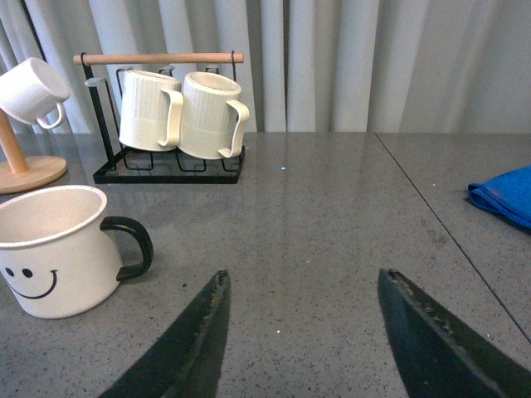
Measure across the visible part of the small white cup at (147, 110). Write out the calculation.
Real size ≈ 6.6 cm
Edge pixels: (121, 108), (168, 112)
Size in the image = √((168 − 121)² + (112 − 108)²) = 47 px
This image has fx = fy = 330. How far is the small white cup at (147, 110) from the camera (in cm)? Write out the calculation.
Depth = focal length × real size / size in the image = 330 × 6.6 / 47 = 46.3 cm
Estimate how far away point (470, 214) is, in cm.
41.8
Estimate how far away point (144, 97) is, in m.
0.431
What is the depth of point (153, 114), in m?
0.441
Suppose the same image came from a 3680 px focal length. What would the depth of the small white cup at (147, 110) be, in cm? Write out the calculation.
Depth = focal length × real size / size in the image = 3680 × 6.6 / 47 = 516.8 cm
